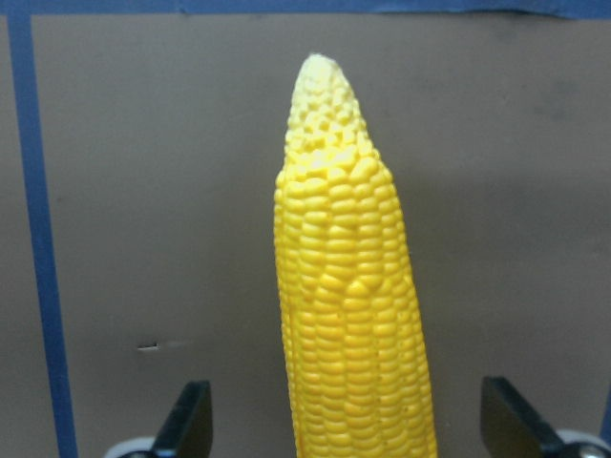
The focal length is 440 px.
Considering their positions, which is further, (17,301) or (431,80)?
(17,301)

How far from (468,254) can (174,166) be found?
118 millimetres

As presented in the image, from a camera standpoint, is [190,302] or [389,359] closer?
[389,359]

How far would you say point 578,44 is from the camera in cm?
14.6

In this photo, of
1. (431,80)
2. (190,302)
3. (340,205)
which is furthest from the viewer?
(190,302)

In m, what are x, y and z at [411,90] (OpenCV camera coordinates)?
(0.036, -0.049, 0.156)

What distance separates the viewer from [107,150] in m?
0.174

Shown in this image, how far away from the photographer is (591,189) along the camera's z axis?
0.512 feet

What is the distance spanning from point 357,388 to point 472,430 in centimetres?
8.0

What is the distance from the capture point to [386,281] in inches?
5.23

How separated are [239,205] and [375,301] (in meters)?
0.070

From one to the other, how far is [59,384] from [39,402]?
0.016 meters

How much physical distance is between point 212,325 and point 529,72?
15.3cm

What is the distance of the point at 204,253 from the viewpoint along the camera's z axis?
0.588 ft

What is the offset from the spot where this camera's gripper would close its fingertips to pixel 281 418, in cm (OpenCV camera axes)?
(-2.4, 2.4, 3.2)

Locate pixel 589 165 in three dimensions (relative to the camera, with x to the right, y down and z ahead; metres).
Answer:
(0.098, -0.022, 0.154)

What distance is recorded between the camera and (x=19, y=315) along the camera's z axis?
7.73 inches

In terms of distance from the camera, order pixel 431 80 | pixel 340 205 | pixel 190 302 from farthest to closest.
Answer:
pixel 190 302, pixel 431 80, pixel 340 205

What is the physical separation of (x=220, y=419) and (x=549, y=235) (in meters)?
0.156

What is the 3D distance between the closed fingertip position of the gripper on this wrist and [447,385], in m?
0.048

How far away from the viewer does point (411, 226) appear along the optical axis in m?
0.167

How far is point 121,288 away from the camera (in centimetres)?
18.7

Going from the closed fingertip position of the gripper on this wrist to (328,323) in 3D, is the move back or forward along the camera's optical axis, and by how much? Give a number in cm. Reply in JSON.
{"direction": "back", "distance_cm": 2.8}

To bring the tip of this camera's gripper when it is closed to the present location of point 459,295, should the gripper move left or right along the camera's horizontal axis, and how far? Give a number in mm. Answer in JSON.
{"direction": "right", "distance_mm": 46}

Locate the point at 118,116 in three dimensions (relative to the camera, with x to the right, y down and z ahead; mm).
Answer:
(-74, -43, 171)

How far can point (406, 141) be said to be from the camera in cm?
16.0

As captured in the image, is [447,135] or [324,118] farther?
[447,135]
